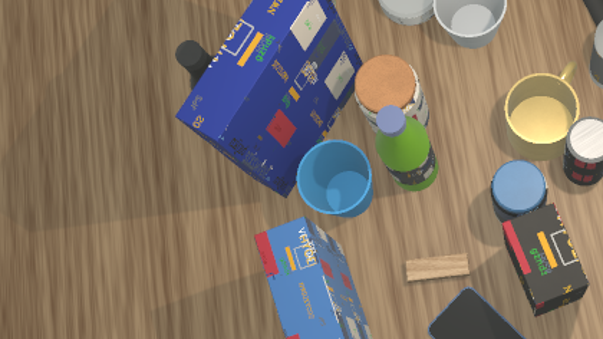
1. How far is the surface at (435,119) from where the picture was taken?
Around 124.2 cm
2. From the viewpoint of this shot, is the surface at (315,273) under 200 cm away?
Yes
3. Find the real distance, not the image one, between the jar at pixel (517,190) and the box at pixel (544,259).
Around 9.3 cm
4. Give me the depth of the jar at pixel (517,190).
Around 107.6 cm
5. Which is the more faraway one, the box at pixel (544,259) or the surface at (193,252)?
The surface at (193,252)
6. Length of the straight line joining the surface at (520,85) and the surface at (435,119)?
Around 13.4 cm
